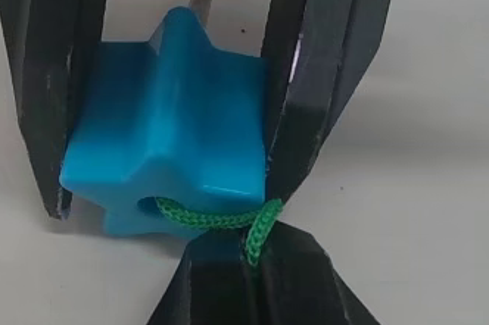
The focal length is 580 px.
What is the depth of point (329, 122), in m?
0.090
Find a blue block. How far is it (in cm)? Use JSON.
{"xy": [170, 127], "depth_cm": 8.2}
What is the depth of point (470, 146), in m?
0.119
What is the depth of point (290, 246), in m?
0.081
